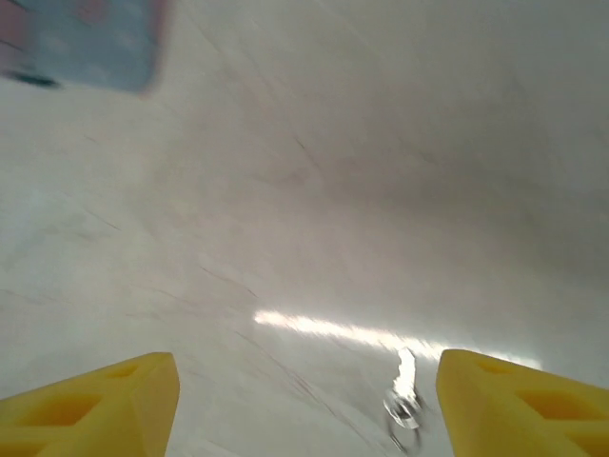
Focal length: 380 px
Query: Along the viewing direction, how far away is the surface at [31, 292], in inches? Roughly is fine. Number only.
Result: 10
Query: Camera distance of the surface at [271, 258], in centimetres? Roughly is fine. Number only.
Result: 16
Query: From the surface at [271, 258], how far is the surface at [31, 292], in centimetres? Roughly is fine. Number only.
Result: 20
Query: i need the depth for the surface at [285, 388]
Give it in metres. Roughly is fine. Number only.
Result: 0.17
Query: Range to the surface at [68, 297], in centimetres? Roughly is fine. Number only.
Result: 24
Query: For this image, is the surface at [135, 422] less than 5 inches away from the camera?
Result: yes
